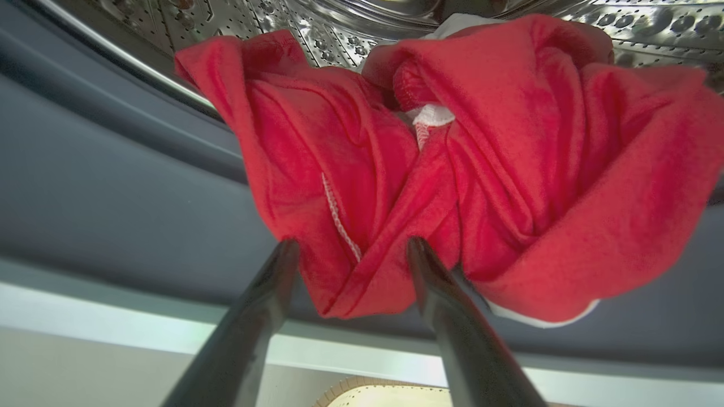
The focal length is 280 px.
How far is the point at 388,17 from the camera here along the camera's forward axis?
1.096 ft

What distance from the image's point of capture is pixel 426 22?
1.083 ft

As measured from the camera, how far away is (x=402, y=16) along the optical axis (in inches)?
13.08

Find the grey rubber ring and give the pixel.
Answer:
(85,186)

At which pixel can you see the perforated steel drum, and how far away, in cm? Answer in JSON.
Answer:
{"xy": [339, 22], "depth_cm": 33.1}

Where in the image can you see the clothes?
(452, 169)

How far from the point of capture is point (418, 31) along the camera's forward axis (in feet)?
1.10

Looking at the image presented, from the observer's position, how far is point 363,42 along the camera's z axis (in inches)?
13.23
